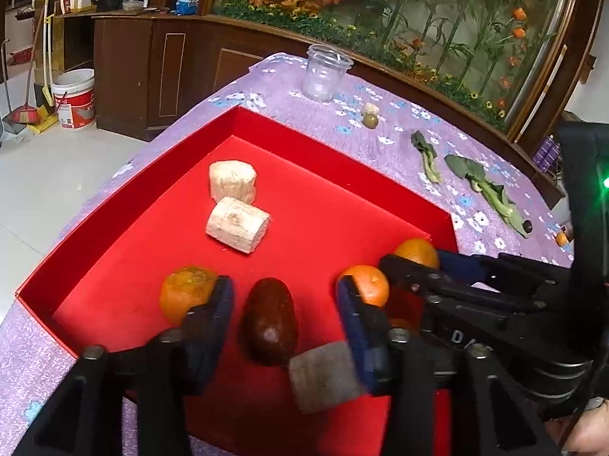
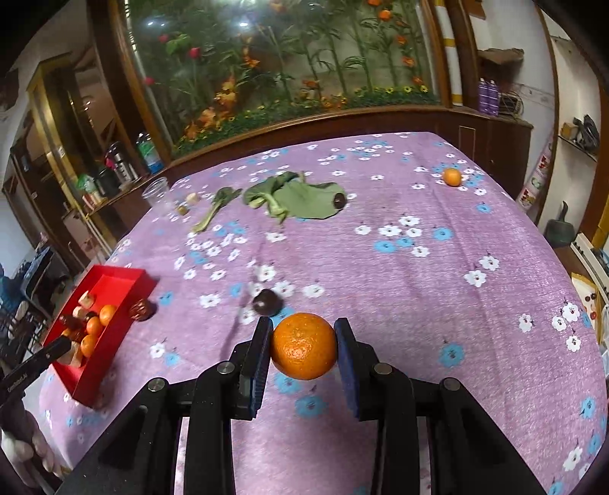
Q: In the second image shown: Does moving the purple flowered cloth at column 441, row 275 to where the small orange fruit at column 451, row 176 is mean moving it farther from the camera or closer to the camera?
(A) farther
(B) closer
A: (A)
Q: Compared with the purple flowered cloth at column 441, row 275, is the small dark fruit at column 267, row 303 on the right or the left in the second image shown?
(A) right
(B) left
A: (B)
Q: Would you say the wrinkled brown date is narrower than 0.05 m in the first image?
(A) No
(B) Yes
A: (B)
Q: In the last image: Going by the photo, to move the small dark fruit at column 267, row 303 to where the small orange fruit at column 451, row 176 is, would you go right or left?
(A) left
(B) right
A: (B)
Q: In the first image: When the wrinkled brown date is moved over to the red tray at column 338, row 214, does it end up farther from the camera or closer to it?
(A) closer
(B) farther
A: (B)
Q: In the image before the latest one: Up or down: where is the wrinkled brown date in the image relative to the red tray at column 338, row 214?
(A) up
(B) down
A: (B)
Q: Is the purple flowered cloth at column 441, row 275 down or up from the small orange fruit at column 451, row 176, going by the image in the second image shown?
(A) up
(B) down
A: (B)
